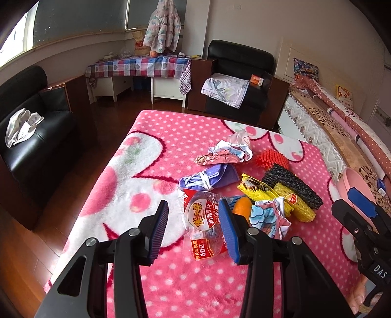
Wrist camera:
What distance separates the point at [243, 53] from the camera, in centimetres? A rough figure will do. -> Roughly 133 centimetres.
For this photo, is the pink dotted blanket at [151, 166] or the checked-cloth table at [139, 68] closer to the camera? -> The pink dotted blanket.
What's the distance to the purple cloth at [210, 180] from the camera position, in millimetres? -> Roughly 215 millimetres.
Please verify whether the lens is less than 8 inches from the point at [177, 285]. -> Yes.
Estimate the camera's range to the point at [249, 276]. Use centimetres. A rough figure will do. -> Roughly 5 centimetres.
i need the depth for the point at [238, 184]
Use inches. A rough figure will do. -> Roughly 10 inches.
